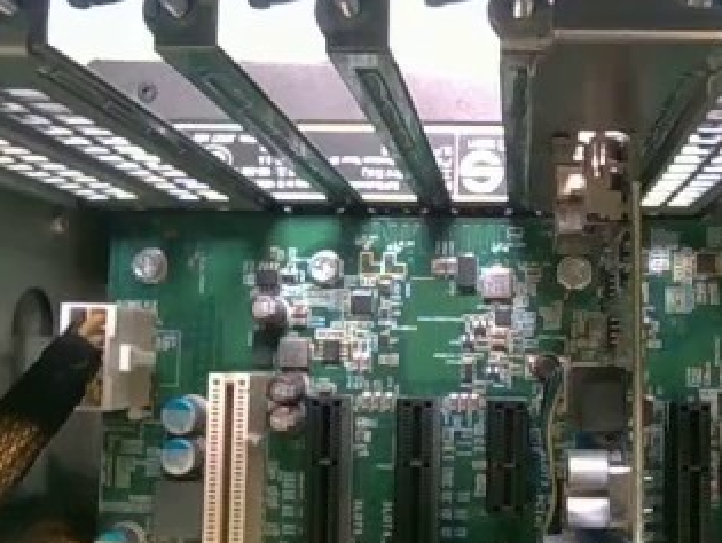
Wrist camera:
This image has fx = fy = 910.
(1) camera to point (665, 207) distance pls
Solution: 195 millimeters.
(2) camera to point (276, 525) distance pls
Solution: 212 millimeters.
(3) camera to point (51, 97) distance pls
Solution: 133 millimeters.
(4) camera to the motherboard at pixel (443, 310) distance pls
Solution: 212 millimeters.
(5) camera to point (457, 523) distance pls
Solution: 206 millimeters.
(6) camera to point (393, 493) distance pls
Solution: 209 millimeters.
